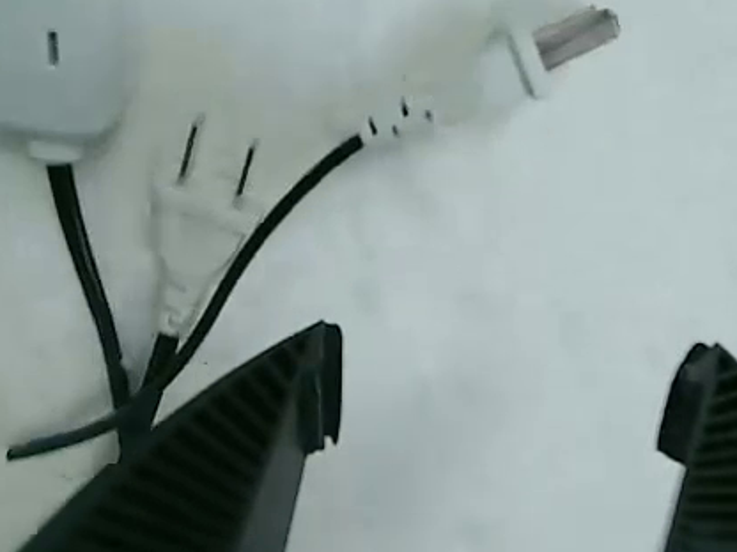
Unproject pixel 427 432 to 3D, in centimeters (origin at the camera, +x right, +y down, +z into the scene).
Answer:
(1.6, 4.1, 21.5)

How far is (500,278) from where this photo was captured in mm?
196

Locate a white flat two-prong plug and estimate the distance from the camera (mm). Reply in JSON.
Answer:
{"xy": [206, 206], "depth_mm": 191}

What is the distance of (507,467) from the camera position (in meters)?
0.218

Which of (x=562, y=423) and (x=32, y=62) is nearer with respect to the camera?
(x=32, y=62)

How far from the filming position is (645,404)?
207 millimetres

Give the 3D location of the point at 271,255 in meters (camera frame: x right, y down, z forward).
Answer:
(-0.024, -0.005, 0.198)

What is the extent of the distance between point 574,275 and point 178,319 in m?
0.097

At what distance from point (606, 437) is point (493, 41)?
0.351 ft

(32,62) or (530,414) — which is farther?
(530,414)

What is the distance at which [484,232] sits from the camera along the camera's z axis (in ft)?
0.630

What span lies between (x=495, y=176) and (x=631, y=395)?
6.8 centimetres

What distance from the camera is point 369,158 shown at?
0.615ft

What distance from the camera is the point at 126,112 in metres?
0.184

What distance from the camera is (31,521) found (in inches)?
9.35

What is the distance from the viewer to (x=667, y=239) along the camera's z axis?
18.9 cm

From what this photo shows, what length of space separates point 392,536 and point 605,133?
126 millimetres
